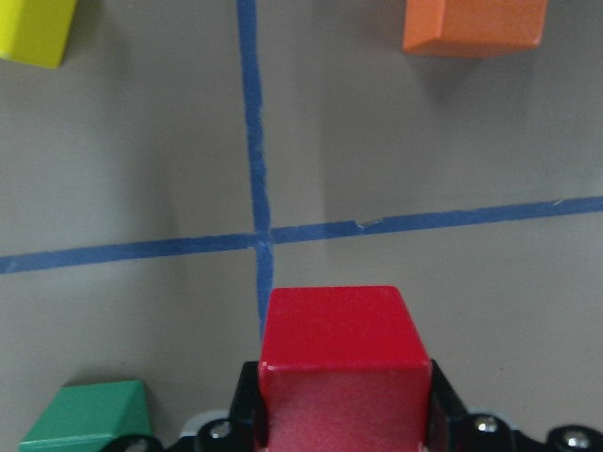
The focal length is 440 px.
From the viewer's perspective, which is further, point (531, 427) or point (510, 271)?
point (531, 427)

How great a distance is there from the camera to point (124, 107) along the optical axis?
0.227 m

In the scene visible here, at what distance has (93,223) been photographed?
0.240 meters

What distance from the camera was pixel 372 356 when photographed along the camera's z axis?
0.139 meters

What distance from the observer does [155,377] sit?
0.267 m

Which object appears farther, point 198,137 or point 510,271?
point 510,271

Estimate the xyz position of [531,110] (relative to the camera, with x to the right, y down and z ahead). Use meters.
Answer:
(0.131, -0.068, 0.251)

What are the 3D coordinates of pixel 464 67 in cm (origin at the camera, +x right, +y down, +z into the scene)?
(8.8, -8.9, 24.1)

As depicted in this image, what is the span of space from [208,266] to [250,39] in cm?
12.6

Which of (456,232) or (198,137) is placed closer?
(198,137)

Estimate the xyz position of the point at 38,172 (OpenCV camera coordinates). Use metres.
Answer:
(-0.141, -0.029, 0.231)

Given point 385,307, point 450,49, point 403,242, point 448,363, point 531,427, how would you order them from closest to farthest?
point 385,307 < point 450,49 < point 403,242 < point 448,363 < point 531,427

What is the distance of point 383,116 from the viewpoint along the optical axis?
0.796 feet

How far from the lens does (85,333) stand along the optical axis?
25.5 centimetres

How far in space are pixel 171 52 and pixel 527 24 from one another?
16.9 cm

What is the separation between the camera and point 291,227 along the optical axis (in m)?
0.253

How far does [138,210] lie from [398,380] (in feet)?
0.558

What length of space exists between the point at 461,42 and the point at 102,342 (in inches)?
9.83

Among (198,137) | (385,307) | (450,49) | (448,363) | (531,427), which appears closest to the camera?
(385,307)

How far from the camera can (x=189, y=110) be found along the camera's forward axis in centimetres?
23.1

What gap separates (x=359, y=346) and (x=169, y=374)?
16.7 centimetres

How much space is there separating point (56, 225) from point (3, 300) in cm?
5.5

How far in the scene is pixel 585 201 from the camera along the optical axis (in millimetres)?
269
